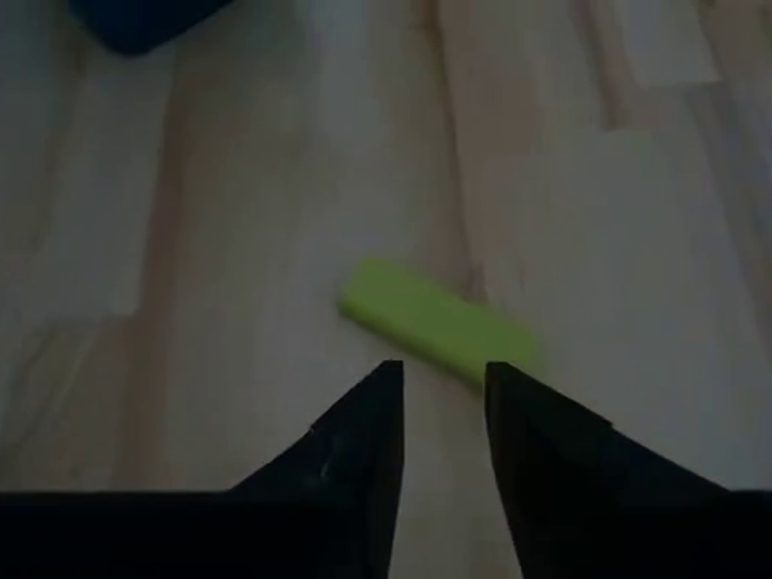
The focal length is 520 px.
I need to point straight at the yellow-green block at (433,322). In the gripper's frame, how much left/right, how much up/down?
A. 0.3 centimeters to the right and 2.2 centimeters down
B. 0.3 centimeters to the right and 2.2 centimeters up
A.
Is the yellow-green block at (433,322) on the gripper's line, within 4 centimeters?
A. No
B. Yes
B.
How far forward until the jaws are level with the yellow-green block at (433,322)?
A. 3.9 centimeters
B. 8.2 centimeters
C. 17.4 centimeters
B.
